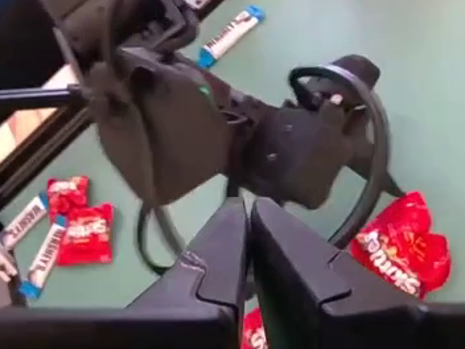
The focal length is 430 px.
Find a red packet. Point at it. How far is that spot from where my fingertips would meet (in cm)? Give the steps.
Where the fingertips would meet: at (256, 222), depth ~ 10.9 cm
Red packet: at (86, 243), depth ~ 48.2 cm
Ahead = object depth - fingertip depth = 48.2 - 10.9 = 37.3 cm
Right of the fingertips ~ -15.4 cm
Down from the fingertips ~ 8.8 cm
Straight-line distance = sqrt(ahead**2 + right**2 + down**2) = sqrt(37.3**2 + (-15.4)**2 + 8.8**2) = 41.3 cm
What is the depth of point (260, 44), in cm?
52.9
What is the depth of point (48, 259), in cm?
50.5
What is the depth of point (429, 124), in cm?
37.4
